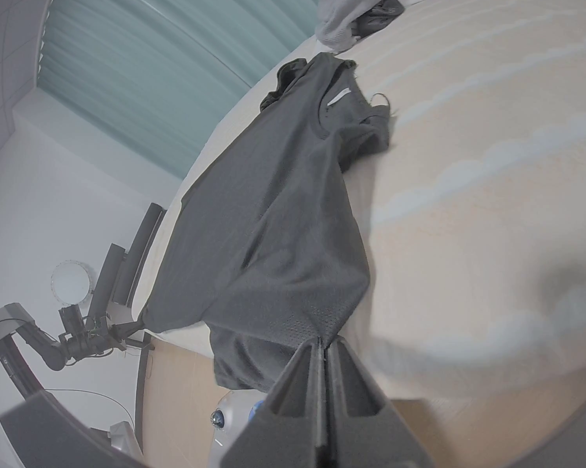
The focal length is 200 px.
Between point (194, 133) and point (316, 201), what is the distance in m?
2.29

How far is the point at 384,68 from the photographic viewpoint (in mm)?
177

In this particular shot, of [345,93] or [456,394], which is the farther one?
[345,93]

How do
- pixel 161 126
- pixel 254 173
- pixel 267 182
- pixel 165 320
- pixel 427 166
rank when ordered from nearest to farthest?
pixel 427 166 < pixel 267 182 < pixel 254 173 < pixel 165 320 < pixel 161 126

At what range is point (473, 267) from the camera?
0.06 metres

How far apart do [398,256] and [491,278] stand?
43 millimetres

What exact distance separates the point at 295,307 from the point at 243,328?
53 mm

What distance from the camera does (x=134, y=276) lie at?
1.81m

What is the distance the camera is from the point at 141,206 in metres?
2.13

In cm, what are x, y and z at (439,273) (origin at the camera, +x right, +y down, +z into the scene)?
(6.3, 1.7, 7.3)

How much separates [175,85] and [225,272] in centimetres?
207.3

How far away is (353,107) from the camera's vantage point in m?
0.17

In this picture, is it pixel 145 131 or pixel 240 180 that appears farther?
pixel 145 131

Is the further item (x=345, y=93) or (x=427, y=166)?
(x=345, y=93)

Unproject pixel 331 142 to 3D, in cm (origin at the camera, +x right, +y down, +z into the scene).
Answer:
(2.6, -6.4, 13.3)

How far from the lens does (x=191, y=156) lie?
2.19m

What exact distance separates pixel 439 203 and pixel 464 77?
119mm

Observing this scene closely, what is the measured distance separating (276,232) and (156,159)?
9.294 feet

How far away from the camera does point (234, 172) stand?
319mm

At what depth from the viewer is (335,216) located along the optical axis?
113mm

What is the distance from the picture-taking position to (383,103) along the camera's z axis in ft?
0.49

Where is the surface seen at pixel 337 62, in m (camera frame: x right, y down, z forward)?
(0.058, -0.250, 0.236)

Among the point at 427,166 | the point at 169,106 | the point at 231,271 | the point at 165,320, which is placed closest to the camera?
the point at 427,166
